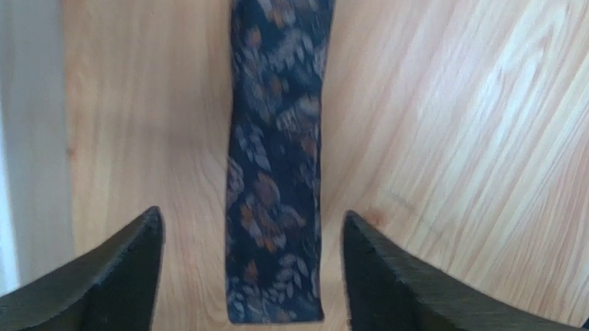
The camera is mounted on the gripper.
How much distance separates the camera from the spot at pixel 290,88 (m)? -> 0.198m
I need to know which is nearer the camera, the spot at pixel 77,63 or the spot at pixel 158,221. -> the spot at pixel 158,221
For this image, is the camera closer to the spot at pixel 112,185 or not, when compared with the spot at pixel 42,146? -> no
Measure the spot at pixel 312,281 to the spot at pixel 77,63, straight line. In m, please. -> 0.140m
